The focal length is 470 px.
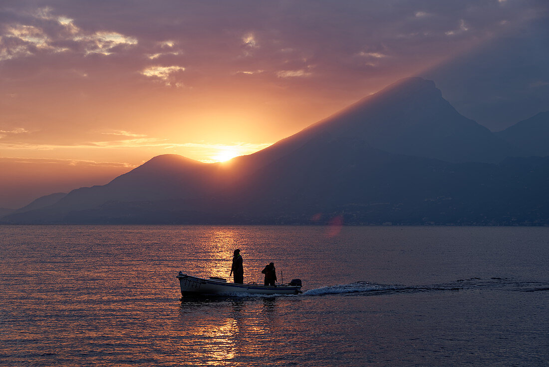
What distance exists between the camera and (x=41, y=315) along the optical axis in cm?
3491

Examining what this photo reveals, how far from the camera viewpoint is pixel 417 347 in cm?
2752

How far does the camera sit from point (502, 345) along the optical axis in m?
28.3

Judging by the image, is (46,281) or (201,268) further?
(201,268)

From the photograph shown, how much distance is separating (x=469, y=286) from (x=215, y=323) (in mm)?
32328

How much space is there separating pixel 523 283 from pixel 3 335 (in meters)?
54.0

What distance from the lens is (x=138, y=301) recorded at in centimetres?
4125

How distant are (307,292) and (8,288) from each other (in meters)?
30.7

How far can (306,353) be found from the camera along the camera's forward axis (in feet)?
86.3

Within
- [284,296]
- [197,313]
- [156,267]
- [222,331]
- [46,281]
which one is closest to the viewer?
[222,331]

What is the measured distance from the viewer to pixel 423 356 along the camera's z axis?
25.8 meters

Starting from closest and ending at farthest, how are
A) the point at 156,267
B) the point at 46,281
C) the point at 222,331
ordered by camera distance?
the point at 222,331 → the point at 46,281 → the point at 156,267

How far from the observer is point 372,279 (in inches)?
2303

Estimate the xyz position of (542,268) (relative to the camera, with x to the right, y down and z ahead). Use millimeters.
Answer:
(43338, 13666, 75562)

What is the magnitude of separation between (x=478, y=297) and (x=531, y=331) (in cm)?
1382

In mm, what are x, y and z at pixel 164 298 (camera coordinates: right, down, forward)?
(-10218, 10683, 43625)

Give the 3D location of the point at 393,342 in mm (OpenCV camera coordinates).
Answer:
(7250, 9723, 28609)

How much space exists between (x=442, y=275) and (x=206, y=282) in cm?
3614

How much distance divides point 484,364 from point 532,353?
161 inches

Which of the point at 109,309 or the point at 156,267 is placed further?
the point at 156,267

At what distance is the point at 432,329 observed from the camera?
3189 centimetres

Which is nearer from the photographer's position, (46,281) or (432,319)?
(432,319)

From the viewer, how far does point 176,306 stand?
39562 mm
